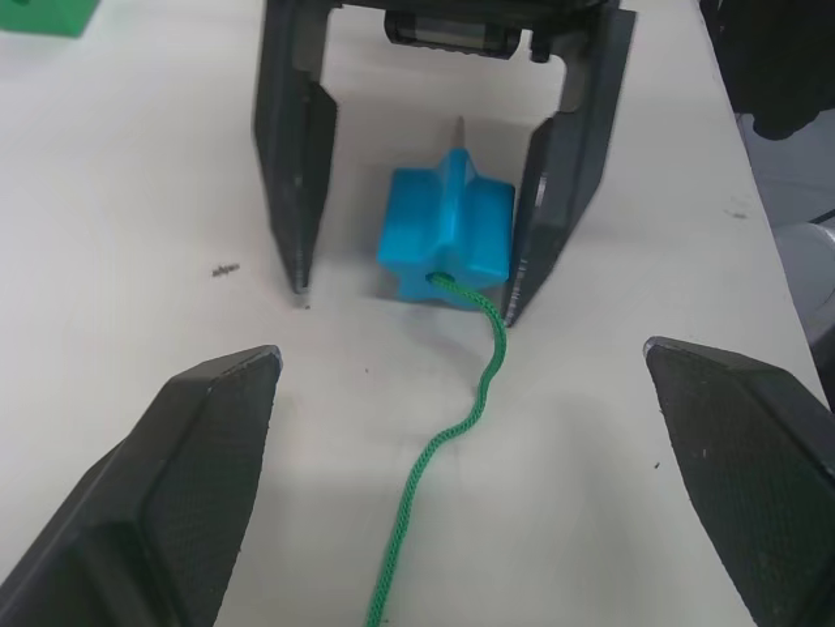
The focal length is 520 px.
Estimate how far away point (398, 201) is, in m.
0.13
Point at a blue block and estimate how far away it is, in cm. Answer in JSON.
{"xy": [448, 225], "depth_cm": 11.7}
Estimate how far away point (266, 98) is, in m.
0.12
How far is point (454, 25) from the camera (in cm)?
13.0
